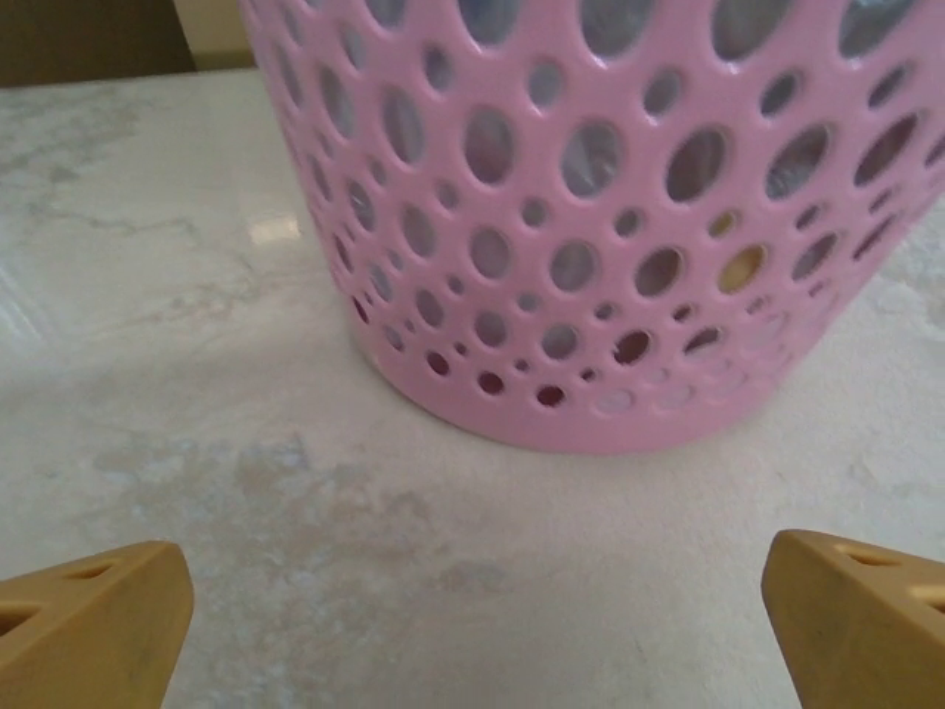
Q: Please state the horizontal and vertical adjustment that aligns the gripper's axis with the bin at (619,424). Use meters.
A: It's 0.045 m right and 0.025 m down in the gripper's frame.
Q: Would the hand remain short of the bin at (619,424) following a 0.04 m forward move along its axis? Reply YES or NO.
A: YES
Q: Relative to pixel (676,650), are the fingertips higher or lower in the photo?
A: In the photo, the fingertips appear higher than pixel (676,650).
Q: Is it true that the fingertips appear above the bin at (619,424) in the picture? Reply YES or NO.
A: NO.
